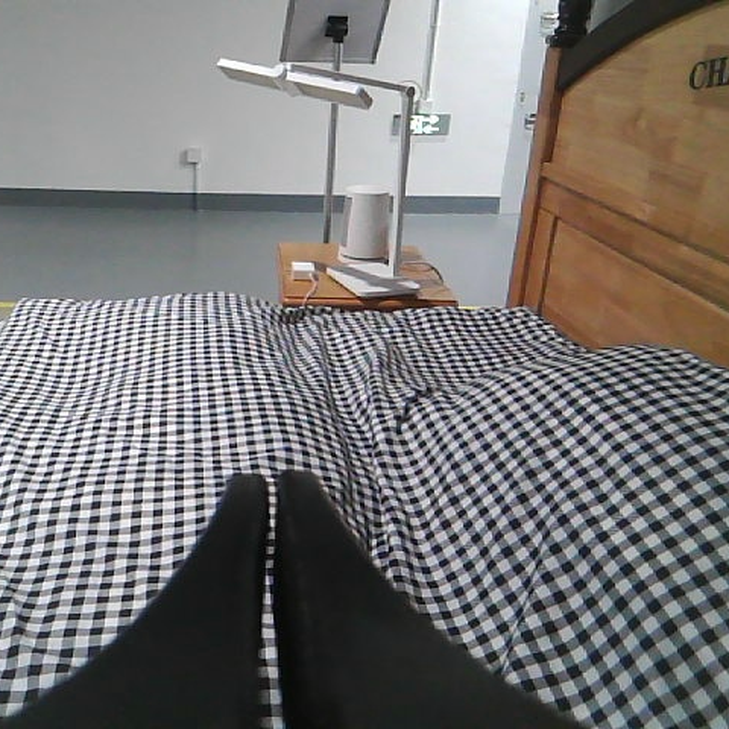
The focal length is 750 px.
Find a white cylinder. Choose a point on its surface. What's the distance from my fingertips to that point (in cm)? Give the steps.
Where the fingertips would meet: pixel (271, 526), depth ≈ 12.0 cm
White cylinder: pixel (365, 220), depth ≈ 190.8 cm
Forward = object depth - fingertip depth = 190.8 - 12.0 = 178.8 cm
Right of the fingertips ≈ 23.9 cm
Down from the fingertips ≈ -33.2 cm
Distance = √(forward² + right² + down²) = √(178.8² + 23.9² + (-33.2)²) = 183.4 cm
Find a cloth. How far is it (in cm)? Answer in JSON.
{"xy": [166, 395], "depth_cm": 102.5}
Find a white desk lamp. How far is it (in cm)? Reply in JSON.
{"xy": [309, 79], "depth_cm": 146.5}
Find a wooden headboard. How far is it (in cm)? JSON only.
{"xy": [635, 199], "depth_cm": 111.2}
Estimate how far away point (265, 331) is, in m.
1.270
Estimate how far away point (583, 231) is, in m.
1.302
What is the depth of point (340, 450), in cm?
94.2
